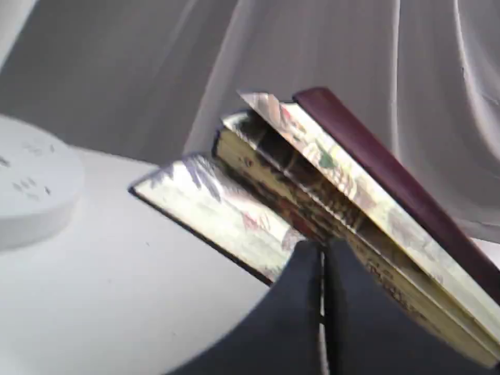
Seen from the wrist camera, the white power strip is offset from the fingertips by 21 cm to the left.
In the gripper's forward direction, the gap from the tips to the white power strip measures 23 cm.
